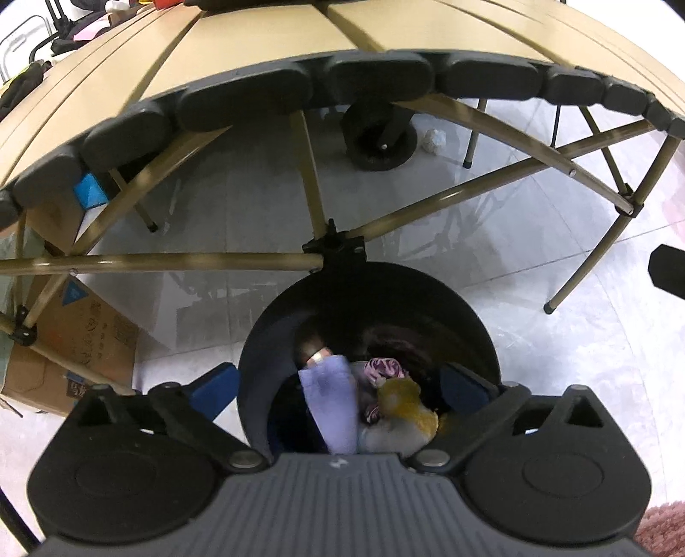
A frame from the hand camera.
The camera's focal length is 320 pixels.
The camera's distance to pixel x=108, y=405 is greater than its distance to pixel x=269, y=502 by 22 mm.
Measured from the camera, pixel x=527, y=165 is 214 mm away.
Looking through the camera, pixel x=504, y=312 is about 554 mm away.
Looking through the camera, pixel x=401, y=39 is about 62 mm away.
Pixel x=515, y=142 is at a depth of 170 mm.
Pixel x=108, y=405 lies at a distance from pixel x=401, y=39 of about 126 mm.
